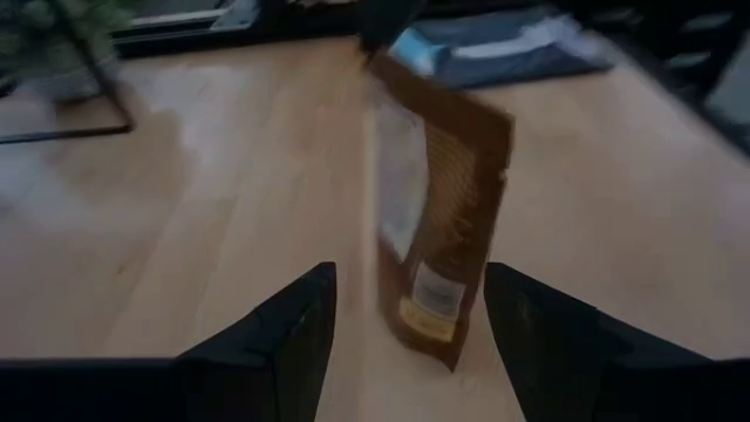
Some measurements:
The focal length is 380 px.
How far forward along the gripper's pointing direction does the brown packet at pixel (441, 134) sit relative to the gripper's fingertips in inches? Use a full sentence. The brown packet at pixel (441, 134) lies ahead of the gripper tips, along the gripper axis, by 0.3 inches.
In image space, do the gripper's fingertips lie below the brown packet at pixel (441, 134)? Yes.
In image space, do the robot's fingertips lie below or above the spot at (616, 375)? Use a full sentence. In the picture, the robot's fingertips are above the spot at (616, 375).
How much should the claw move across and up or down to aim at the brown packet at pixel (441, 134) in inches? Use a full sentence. To point right at the brown packet at pixel (441, 134), I need to shift 0.3 inches right and 1.6 inches up.
